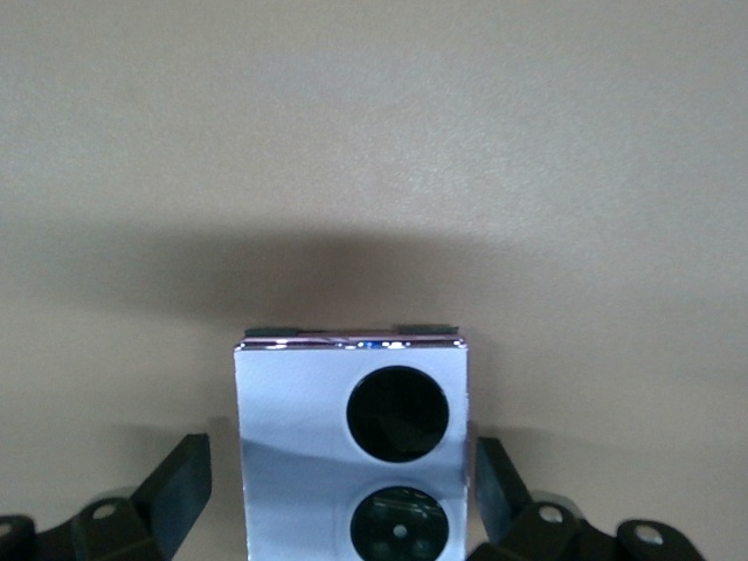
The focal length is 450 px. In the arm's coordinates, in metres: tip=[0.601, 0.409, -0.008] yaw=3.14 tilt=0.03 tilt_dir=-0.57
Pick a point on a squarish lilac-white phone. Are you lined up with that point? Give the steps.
Squarish lilac-white phone: at (351, 456)
Going straight down, the gripper lands at: (347, 446)
Offset right in the image ≈ 0.003 m
Offset up in the image ≈ 0.007 m, ignoring height (the point only appears below the landing spot because of the viewpoint)
Image right, in the arm's axes = (cos(yaw), sin(yaw)) = (cos(3.14), sin(3.14)) = (-1.000, 0.002)
Image up, in the arm's axes = (-sin(yaw), cos(yaw)) = (-0.002, -1.000)
Move = offset right × image right + offset up × image up = 0.003 × (-1.000, 0.002) + 0.007 × (-0.002, -1.000) = (-0.003, -0.007) m
New position = tip + move = (0.601, 0.409) + (-0.003, -0.007) = (0.598, 0.402) m
Length of the move = √((-0.003)² + (-0.007)²) = 0.008 m
Lined up (within 0.02 m)? 0.008 < 0.02, so yes
